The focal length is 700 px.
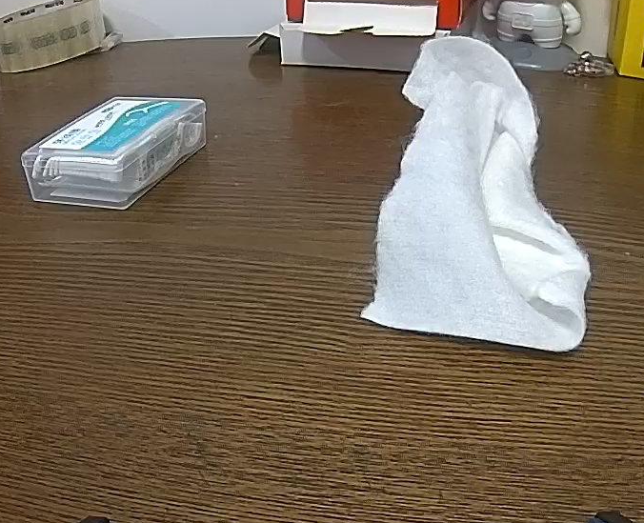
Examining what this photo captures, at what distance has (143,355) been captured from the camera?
216 mm

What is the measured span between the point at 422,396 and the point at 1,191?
25.0cm

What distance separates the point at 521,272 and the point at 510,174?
0.169ft

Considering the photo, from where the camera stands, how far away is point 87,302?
0.244 metres

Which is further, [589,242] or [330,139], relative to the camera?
[330,139]

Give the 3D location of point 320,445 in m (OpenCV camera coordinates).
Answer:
(-0.001, 0.048, 0.181)

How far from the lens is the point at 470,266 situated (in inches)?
8.54

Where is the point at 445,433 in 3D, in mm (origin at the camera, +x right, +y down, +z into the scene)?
(33, 45, 182)

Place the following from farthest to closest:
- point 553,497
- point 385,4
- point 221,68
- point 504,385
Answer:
point 221,68 → point 385,4 → point 504,385 → point 553,497

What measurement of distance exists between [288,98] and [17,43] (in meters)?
0.277

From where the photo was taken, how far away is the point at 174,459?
17.8 cm

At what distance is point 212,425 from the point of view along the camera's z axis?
0.189 meters

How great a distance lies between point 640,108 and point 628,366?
276 mm

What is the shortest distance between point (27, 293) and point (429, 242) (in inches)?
5.86

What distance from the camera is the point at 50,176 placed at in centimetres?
31.1

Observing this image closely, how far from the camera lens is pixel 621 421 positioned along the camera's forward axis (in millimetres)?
182

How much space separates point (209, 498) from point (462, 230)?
0.115 meters

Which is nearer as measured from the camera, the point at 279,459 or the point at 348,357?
the point at 279,459

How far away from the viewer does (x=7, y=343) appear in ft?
0.740

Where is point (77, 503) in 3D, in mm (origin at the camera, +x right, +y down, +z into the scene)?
(-63, 60, 165)

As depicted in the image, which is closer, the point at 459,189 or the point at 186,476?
the point at 186,476

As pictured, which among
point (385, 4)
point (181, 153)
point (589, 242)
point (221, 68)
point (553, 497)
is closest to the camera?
point (553, 497)

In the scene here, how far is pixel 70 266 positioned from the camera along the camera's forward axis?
10.51 inches
